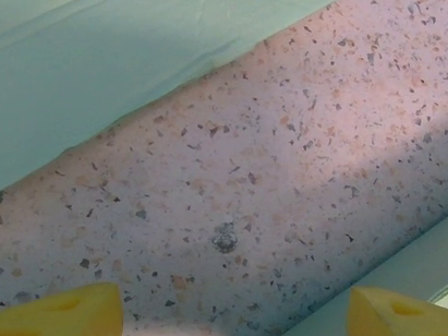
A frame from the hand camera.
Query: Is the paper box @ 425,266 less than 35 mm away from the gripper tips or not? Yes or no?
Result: No
